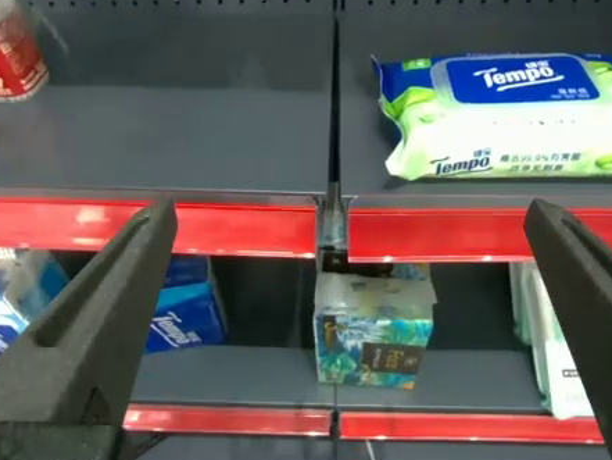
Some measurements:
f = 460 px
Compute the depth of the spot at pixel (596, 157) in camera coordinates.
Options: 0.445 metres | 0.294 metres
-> 0.294 metres
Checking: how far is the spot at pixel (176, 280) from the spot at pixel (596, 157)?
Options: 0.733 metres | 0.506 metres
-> 0.506 metres
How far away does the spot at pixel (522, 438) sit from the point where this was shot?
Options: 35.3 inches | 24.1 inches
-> 24.1 inches
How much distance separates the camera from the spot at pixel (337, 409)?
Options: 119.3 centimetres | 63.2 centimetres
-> 63.2 centimetres
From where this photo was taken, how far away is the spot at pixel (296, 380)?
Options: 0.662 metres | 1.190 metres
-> 0.662 metres
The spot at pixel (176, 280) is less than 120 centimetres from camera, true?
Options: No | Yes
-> Yes
